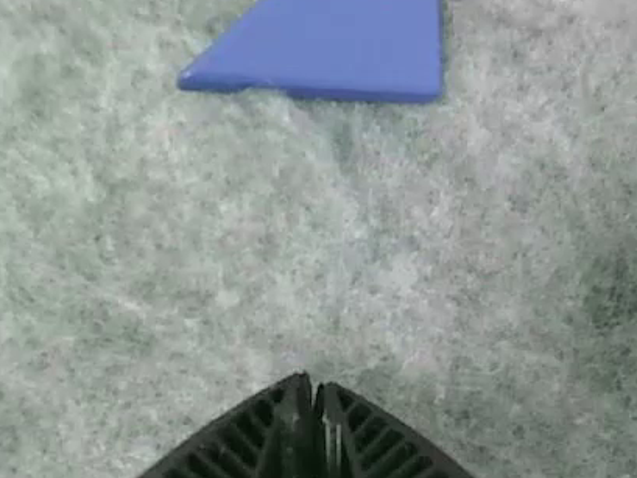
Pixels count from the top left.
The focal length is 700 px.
Camera distance of the purple triangle seen at (346,31)? Answer in mm.
Around 133 mm
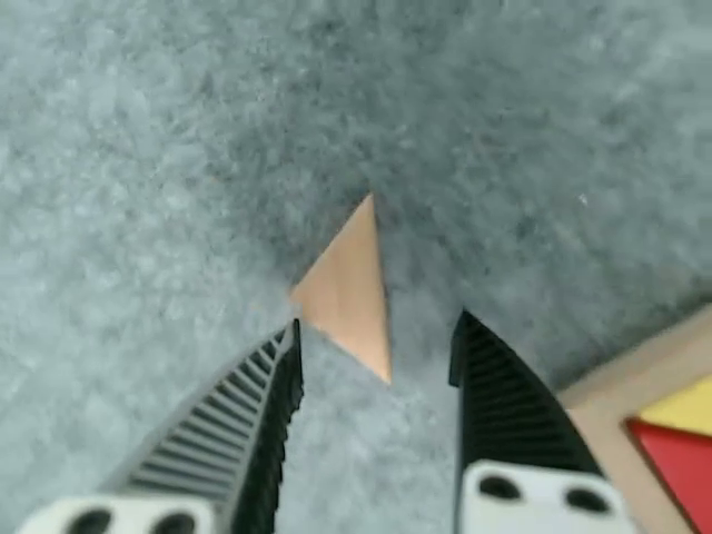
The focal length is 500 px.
Camera distance of the tan triangle seen at (346,292)? Answer in mm.
Around 137 mm
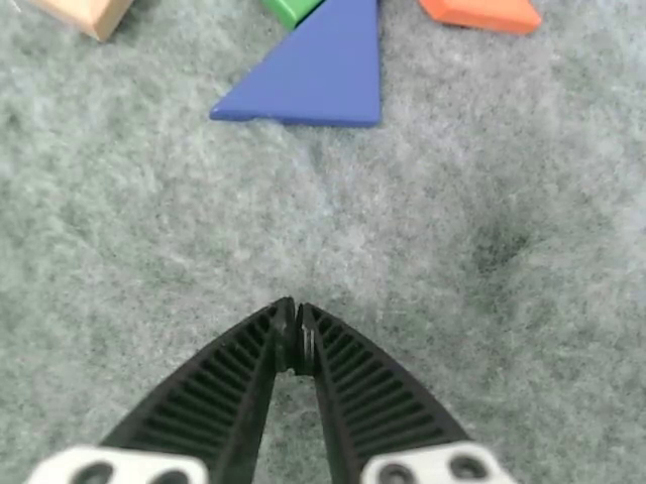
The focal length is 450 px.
Camera distance of the spot at (244,112)? Answer in mm.
Around 127 mm
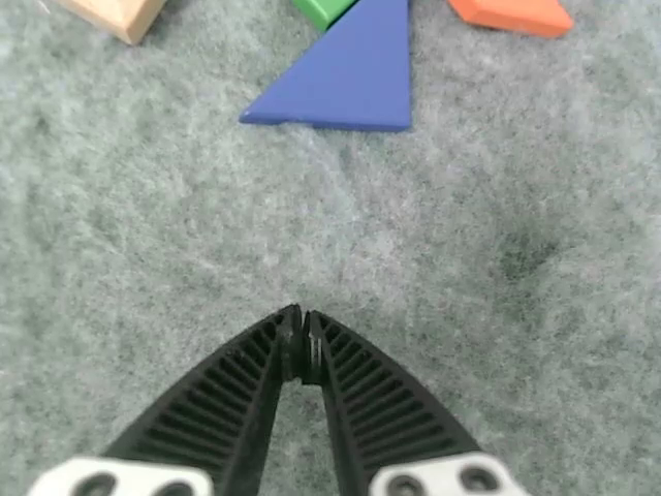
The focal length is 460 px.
Camera distance of the spot at (301,111)? Answer in mm.
Around 129 mm
